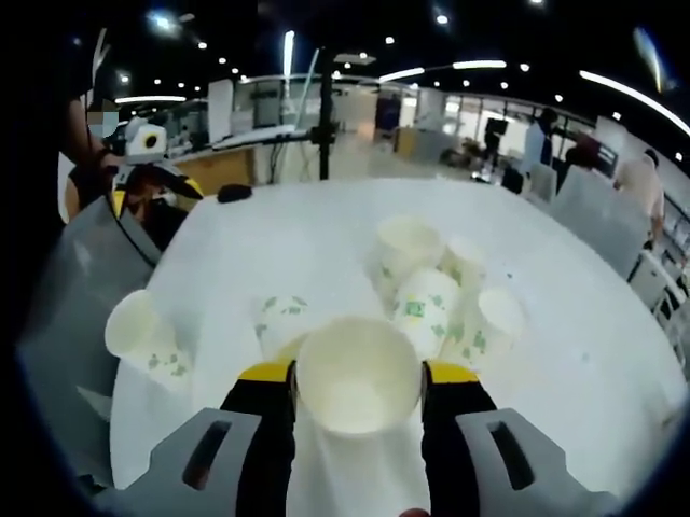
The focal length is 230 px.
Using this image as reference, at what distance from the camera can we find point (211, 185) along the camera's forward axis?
151.0 centimetres

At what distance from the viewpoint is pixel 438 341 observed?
173 mm

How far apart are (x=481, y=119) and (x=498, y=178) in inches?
63.50

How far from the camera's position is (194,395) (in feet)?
0.482

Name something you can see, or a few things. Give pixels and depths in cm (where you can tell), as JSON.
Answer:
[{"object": "paper cup", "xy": [357, 377], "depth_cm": 11.0}, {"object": "clustered cups", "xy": [437, 291], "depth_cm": 19.7}, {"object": "lone cup", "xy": [146, 336]}]

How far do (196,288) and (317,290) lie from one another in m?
0.174

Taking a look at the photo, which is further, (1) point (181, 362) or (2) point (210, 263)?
(2) point (210, 263)

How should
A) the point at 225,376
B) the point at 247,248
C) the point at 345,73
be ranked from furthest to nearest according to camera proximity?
the point at 345,73 > the point at 247,248 > the point at 225,376

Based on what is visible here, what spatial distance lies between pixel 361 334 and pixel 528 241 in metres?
0.538

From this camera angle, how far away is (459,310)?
0.185 metres

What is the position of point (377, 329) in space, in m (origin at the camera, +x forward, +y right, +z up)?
(0.132, 0.013, -0.040)

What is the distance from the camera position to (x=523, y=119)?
3.267m

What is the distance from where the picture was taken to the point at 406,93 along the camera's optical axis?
436.3 cm

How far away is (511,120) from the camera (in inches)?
138.32

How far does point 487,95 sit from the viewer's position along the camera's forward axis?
3689 millimetres

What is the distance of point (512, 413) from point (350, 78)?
618.6 cm

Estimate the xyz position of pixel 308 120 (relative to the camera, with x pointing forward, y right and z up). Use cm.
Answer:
(461.7, -112.7, 338.4)

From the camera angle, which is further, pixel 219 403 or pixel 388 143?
pixel 388 143
